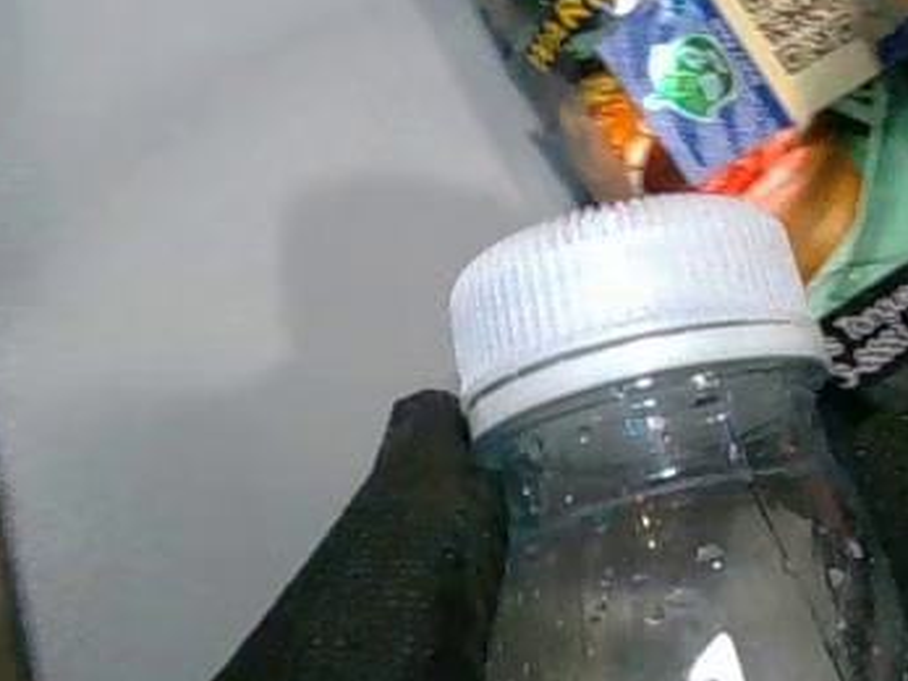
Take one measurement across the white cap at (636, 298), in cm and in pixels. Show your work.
True span ~ 3.1 cm
Edge pixels: (454, 338), (795, 265)
Span in the image = sqrt((795 - 454)**2 + (338 - 265)**2) = 349 px
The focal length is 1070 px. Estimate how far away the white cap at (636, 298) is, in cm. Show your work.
Depth = focal length * true span / span in the image = 1070 * 3.1 / 349 = 9.5 cm
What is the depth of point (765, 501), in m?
0.084
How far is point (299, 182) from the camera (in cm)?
10.9
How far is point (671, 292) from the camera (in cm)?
8.7
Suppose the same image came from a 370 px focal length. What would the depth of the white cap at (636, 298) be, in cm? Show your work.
Depth = focal length * true span / span in the image = 370 * 3.1 / 349 = 3.3 cm
